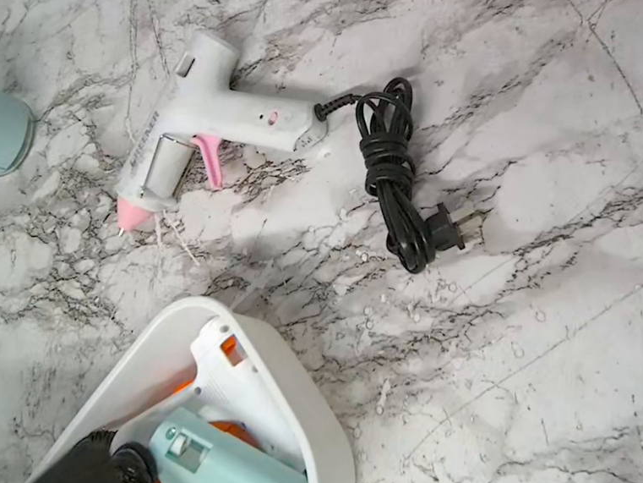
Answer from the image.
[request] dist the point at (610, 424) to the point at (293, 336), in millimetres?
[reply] 200 mm
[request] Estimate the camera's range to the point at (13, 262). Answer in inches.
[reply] 22.9 in
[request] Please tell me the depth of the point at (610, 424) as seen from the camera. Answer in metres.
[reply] 0.287 m
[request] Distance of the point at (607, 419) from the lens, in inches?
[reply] 11.3 in
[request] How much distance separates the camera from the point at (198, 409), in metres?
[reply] 0.390 m
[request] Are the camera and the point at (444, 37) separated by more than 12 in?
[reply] yep
